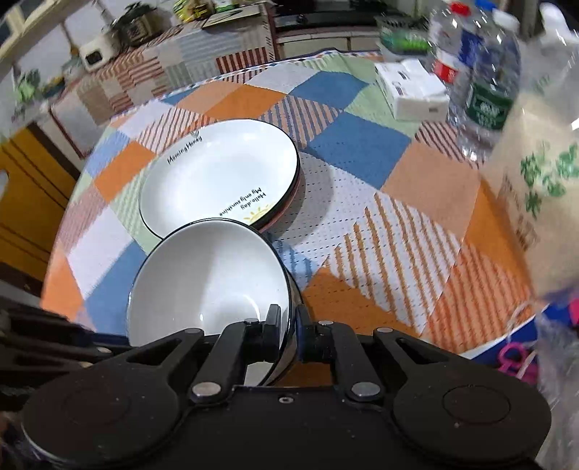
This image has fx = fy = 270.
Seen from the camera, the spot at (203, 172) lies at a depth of 0.342 metres.
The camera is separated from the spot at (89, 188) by 0.431 metres.
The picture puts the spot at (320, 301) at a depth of 0.259 metres.
